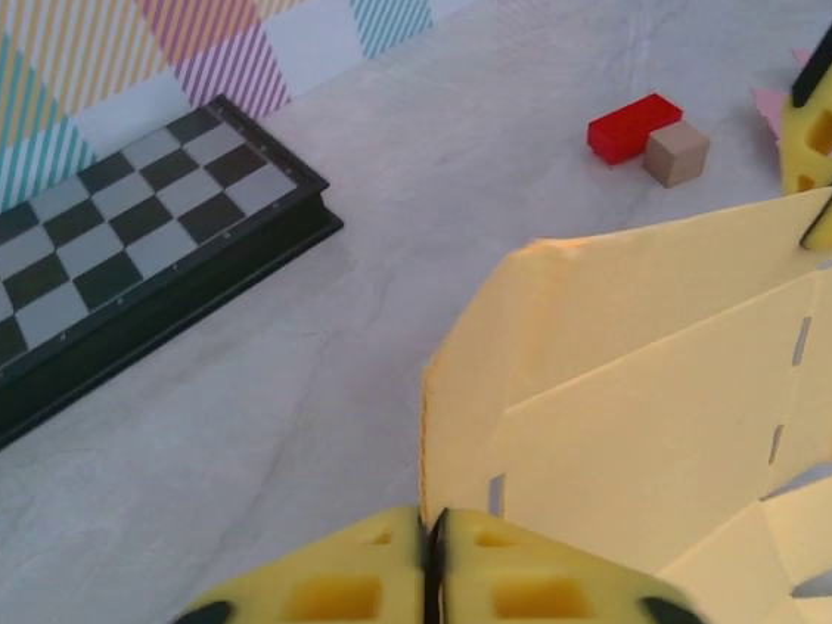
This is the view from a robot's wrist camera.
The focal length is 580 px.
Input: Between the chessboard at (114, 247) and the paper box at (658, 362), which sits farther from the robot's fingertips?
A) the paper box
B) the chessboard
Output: B) the chessboard
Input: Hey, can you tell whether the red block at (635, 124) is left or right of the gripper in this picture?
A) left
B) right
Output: B) right
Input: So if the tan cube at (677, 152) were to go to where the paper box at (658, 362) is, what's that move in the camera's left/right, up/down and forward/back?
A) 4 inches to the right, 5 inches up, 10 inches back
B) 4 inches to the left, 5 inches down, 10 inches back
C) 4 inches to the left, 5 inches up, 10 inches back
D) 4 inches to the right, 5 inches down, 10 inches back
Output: B) 4 inches to the left, 5 inches down, 10 inches back
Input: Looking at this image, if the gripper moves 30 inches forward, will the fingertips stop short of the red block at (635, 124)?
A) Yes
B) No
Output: B) No
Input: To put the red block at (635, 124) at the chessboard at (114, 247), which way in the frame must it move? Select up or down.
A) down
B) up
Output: A) down
